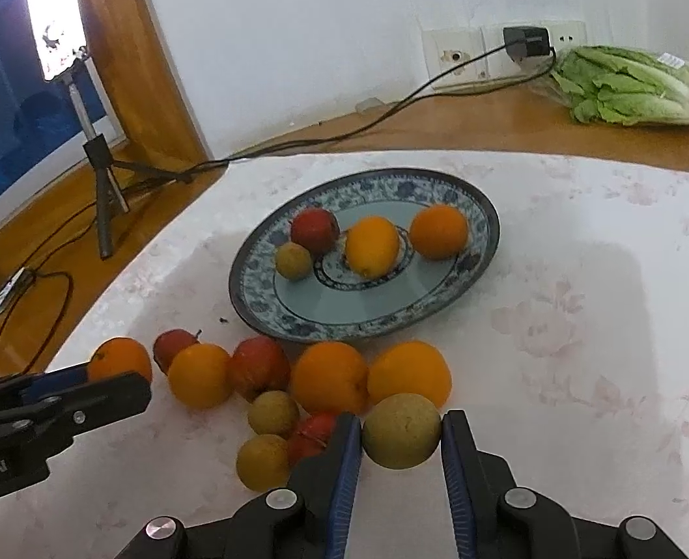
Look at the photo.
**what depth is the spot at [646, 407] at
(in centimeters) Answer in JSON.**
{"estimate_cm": 13.3}

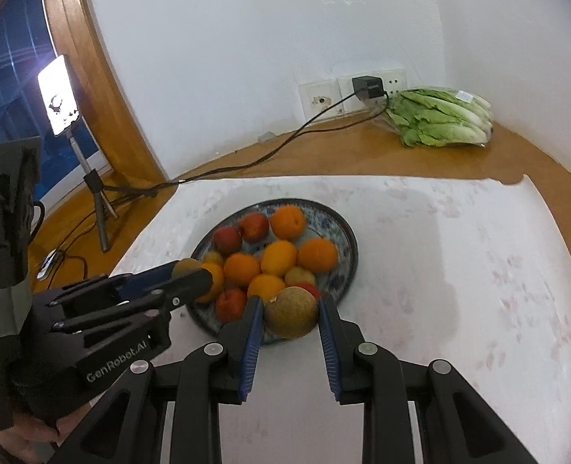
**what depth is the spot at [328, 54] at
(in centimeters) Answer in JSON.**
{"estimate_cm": 41.2}

